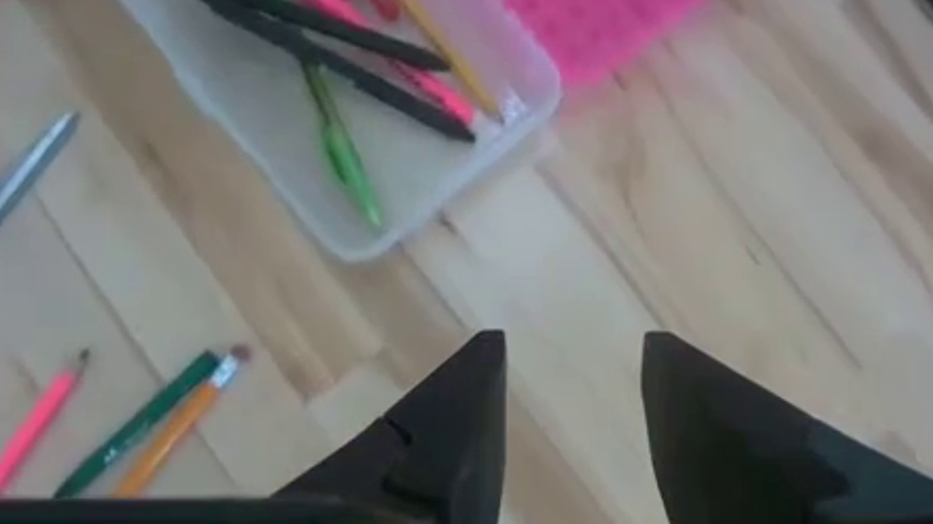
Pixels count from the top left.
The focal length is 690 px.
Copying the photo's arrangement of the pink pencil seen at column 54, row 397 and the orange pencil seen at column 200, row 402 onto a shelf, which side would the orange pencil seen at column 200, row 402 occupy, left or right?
right
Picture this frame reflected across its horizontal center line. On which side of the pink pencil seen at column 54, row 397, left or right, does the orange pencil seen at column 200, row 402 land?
right
